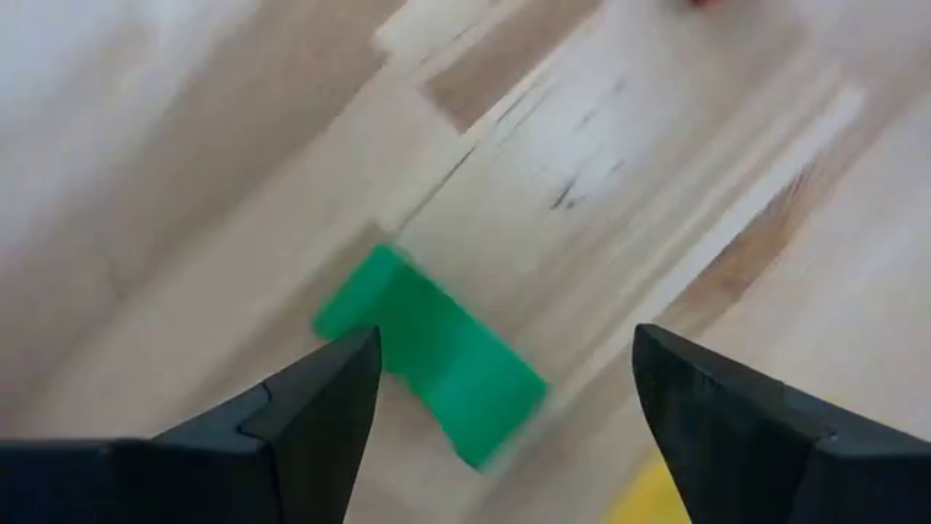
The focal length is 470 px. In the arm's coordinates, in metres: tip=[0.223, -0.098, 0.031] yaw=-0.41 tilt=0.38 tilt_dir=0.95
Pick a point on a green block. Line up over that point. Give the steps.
Green block: pixel (467, 376)
Going straight down, the gripper lands at: (493, 332)
Gap right in the picture ≈ -0.007 m
Gap up in the picture ≈ -0.013 m
Picture right, in the arm's axes = (cos(yaw), sin(yaw)) = (cos(-0.41), sin(-0.41)) = (0.917, -0.399)
Picture up, in the arm's axes = (-sin(yaw), cos(yaw)) = (0.399, 0.917)
Move = gap right × picture right + gap up × picture up = -0.007 × (0.917, -0.399) + (-0.013) × (0.399, 0.917) = (-0.012, -0.009) m
Target = tip + move = (0.223, -0.098) + (-0.012, -0.009) = (0.211, -0.107) m
Length of the move = √((-0.012)² + (-0.009)²) = 0.015 m
Lined up before moving (within 0.02 m)? 0.015 < 0.02, so yes
